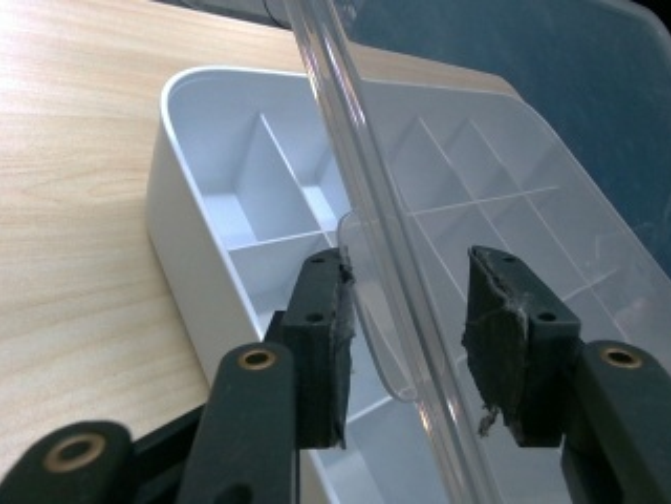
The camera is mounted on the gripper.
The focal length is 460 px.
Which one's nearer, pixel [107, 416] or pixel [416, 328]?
Pixel [416, 328].
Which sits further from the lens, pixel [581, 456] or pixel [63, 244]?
Pixel [63, 244].
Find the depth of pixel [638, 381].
2.3 in.
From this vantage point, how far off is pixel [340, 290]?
3.6 in.
